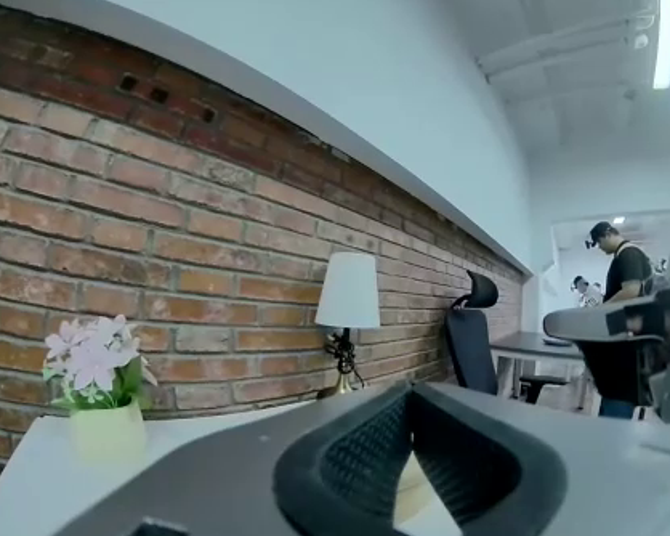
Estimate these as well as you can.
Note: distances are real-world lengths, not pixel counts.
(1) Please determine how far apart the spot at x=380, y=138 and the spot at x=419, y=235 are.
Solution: 47.3 cm
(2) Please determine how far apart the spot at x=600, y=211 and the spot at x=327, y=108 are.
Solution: 309.6 cm
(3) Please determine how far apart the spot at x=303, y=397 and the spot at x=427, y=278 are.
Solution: 68.2 cm
